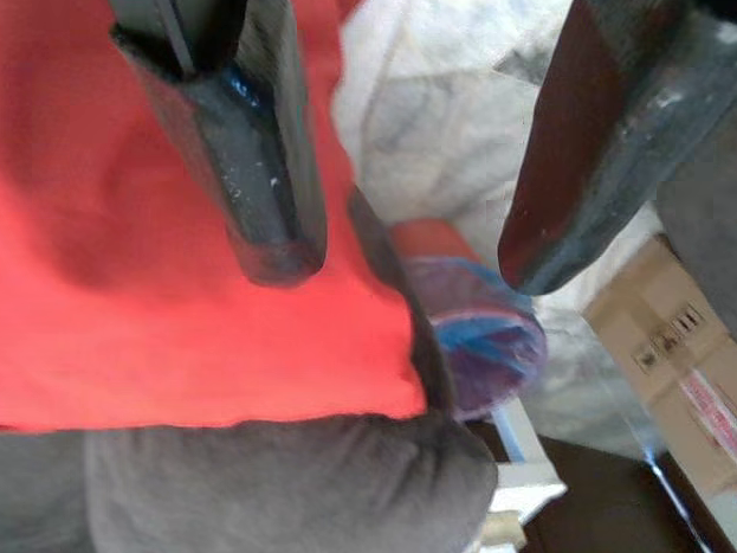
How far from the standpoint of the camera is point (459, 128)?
705 mm

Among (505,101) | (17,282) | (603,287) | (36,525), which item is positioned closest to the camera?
(17,282)

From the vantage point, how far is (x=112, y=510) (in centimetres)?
28.6

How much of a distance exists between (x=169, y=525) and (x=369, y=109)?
565mm

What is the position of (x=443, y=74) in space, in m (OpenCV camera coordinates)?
(0.103, -0.280, 0.643)

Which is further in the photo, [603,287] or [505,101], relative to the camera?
[603,287]

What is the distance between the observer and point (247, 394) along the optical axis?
0.675 ft

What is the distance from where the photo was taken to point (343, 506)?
9.94 inches

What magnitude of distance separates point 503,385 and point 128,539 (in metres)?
0.58

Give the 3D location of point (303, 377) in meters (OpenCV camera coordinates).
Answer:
(-0.030, 0.046, 0.213)

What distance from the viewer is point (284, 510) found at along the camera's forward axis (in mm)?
248

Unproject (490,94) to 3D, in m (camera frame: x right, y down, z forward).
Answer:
(0.177, -0.264, 0.673)

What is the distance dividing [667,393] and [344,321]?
86.4 cm

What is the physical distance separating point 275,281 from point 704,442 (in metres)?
0.95

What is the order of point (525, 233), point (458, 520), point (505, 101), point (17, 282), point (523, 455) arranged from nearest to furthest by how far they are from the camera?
1. point (525, 233)
2. point (17, 282)
3. point (458, 520)
4. point (505, 101)
5. point (523, 455)

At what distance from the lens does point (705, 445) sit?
77.9cm

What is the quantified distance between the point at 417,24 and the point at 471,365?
509 mm

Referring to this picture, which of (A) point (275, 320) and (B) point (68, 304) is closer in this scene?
(B) point (68, 304)

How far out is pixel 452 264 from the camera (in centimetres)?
63.4

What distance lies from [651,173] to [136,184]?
0.20 metres

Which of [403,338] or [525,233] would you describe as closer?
[525,233]

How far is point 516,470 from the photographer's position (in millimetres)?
835

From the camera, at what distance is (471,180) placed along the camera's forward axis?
2.543 ft
